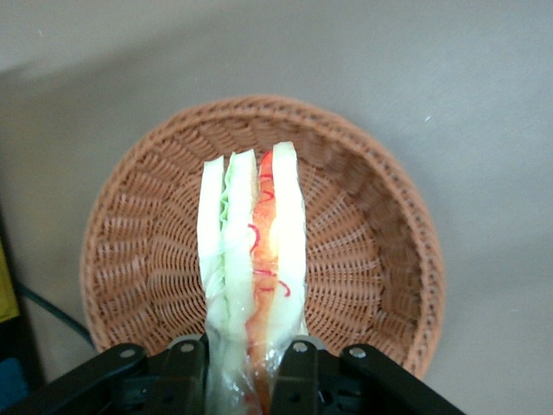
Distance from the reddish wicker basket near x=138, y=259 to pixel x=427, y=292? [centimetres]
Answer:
25.1
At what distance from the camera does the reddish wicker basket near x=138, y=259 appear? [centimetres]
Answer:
31.5
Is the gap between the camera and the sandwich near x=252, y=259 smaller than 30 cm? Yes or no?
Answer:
Yes.
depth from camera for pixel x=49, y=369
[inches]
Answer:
14.1
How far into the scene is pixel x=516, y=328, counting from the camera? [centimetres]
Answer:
28.7
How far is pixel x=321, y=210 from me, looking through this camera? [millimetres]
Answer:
287
